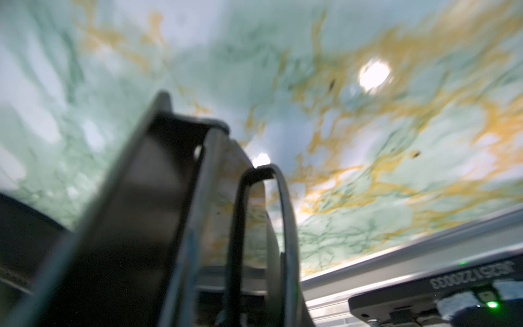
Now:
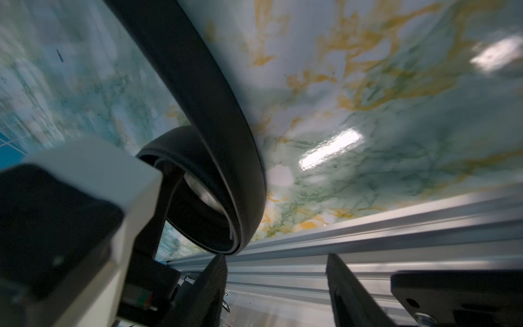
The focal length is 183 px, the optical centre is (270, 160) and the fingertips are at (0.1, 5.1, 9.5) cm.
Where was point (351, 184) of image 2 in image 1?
[314, 253]
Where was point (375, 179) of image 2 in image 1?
[331, 248]
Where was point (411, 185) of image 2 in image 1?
[355, 249]
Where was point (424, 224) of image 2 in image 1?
[362, 267]
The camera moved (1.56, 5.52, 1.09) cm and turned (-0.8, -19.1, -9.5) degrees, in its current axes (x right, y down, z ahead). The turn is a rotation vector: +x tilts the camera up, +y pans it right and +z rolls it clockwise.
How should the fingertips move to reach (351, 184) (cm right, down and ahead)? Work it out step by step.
Same point in image 1: (314, 253)
Lens distortion: small
Corrected for the turn = (314, 253) rotated by (0.8, 19.1, 9.5) degrees = (367, 274)
Disparity in y = 274 − 184 = 90 px
Pixels from centre = 274 − 160 = 114 px
Depth = (focal length × move down − pixels from centre × move ahead) ÷ disparity = (183 × 5.52 − 114 × 1.09) ÷ 90 = (1010.16 − 124.26) ÷ 90 = 885.9 ÷ 90 = 9.8 cm
Right of the camera = (x − centre x) × depth ÷ focal length = (351 − 270) × 9.8 ÷ 183 = 4.3 cm
Down from the camera = (y − centre y) × depth ÷ focal length = (184 − 160) × 9.8 ÷ 183 = 1.3 cm
Offset = (right, down, depth) − fingertips = (4.3, 1.3, 9.8) − (0.1, 5.1, 9.5) = (4.2, -3.8, 0.3) cm
Between the fingers? no
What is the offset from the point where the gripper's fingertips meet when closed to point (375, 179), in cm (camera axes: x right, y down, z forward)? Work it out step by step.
Same point in image 1: (331, 248)
Lens distortion: small
Corrected for the turn = (331, 248) rotated by (0.8, 19.1, 9.5) degrees = (390, 276)
Disparity in y = 276 − 179 = 97 px
Pixels from centre = 276 − 160 = 116 px
Depth = (focal length × move down − pixels from centre × move ahead) ÷ disparity = (183 × 5.52 − 116 × 1.09) ÷ 97 = (1010.16 − 126.44) ÷ 97 = 883.72 ÷ 97 = 9.1 cm
Right of the camera = (x − centre x) × depth ÷ focal length = (375 − 270) × 9.1 ÷ 183 = 5.2 cm
Down from the camera = (y − centre y) × depth ÷ focal length = (179 − 160) × 9.1 ÷ 183 = 0.9 cm
Offset = (right, down, depth) − fingertips = (5.2, 0.9, 9.1) − (0.1, 5.1, 9.5) = (5.1, -4.2, -0.4) cm
Between the fingers? no
